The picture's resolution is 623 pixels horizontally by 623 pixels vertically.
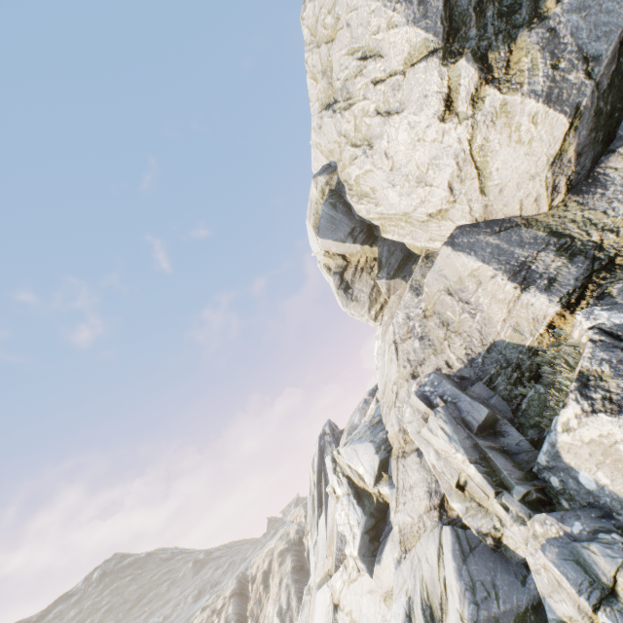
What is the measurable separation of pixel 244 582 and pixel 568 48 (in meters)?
47.7

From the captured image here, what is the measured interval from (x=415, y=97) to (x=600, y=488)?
11005 mm

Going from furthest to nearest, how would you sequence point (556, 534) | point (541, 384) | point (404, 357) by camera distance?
1. point (404, 357)
2. point (541, 384)
3. point (556, 534)

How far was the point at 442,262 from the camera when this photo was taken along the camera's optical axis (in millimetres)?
11461

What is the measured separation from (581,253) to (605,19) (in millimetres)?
5102

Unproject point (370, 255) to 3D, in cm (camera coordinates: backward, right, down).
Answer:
(-1781, 337, -320)

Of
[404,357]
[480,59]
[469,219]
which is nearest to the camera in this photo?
[480,59]

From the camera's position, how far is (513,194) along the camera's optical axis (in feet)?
30.3

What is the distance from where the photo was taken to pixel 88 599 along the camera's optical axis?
79062mm

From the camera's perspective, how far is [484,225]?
10.4 metres

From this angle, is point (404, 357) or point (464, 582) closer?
point (464, 582)

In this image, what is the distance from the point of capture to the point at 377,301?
18.7 metres

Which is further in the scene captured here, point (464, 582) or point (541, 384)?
point (541, 384)

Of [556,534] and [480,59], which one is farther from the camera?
[480,59]

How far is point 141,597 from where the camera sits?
6975 cm

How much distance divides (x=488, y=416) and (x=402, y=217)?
361 inches

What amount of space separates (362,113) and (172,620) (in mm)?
66124

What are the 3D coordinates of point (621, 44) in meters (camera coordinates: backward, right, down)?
(-6.89, 6.85, -5.91)

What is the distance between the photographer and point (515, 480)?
251 inches

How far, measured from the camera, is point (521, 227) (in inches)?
361

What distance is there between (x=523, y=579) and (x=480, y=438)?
2632 mm

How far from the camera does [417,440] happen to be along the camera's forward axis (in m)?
8.55

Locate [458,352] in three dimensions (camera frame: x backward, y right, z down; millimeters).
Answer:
(-10008, 4738, 1329)
